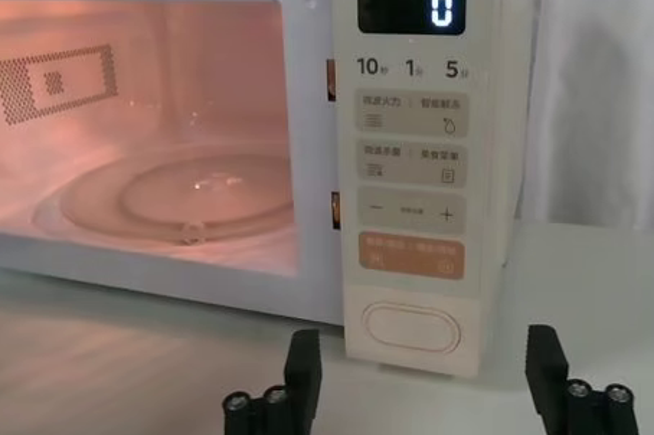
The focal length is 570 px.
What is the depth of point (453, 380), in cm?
34.9
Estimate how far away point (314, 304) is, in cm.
36.3
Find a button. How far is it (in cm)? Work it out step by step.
Position in the image: (399, 326)
Endpoints: (363, 321), (460, 334)
Apparent span = √((460 − 363)² + (334 − 321)²) = 98 px
Actual span ≈ 5.7 cm
Depth = focal length × actual span / apparent span = 570 × 5.7 / 98 = 33.2 cm
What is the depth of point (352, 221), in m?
0.317
